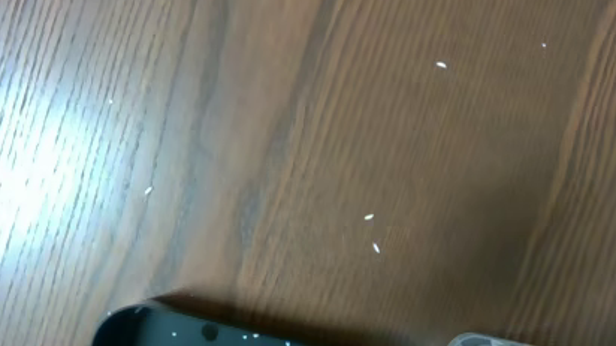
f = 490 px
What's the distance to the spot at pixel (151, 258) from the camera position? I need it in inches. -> 12.0
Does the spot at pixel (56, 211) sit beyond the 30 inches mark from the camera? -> No.
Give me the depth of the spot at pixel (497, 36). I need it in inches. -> 13.5
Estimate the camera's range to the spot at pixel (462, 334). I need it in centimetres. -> 33.3
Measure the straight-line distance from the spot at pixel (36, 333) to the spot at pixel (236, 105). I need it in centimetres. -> 18.7
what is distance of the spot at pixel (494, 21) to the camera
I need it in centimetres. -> 34.2
